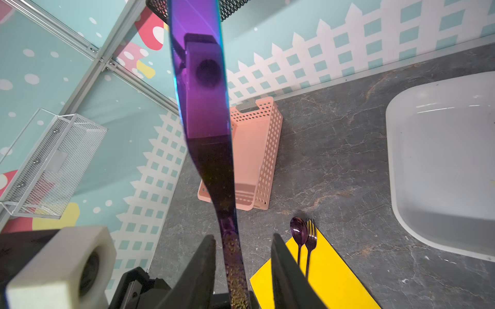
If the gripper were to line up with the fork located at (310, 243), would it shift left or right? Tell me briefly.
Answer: Right, judging by the image.
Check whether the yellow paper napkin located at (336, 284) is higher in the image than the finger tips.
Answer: No.
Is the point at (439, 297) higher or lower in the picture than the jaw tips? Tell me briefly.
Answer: The point at (439, 297) is lower in the picture.
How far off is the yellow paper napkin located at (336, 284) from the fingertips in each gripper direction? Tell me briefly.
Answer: 17.2 centimetres to the right, 26.3 centimetres down and 11.3 centimetres forward.
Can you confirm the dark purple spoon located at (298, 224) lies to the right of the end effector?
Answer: Yes
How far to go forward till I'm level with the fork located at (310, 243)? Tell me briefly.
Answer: About 17.6 centimetres, forward only.
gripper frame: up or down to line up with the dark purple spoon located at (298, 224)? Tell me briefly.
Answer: Go down.
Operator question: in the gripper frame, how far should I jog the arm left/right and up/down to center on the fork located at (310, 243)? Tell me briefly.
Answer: Move 14.4 centimetres to the right and 24.4 centimetres down.
